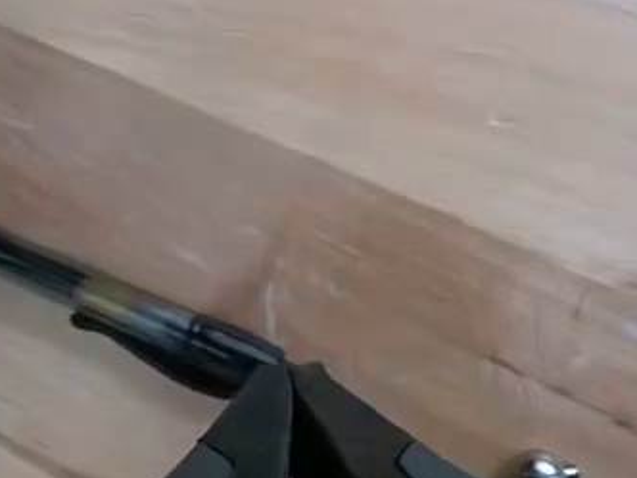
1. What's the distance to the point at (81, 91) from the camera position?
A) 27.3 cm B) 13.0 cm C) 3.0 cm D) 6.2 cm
B
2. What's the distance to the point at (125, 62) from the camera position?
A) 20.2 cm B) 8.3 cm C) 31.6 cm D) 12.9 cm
D
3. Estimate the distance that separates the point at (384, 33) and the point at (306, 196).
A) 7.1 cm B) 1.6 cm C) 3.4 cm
C
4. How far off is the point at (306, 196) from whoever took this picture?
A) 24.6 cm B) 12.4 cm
B
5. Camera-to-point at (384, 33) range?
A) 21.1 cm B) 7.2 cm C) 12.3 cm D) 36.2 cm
C
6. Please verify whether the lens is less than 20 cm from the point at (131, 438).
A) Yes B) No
A
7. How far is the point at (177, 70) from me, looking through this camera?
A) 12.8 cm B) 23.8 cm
A
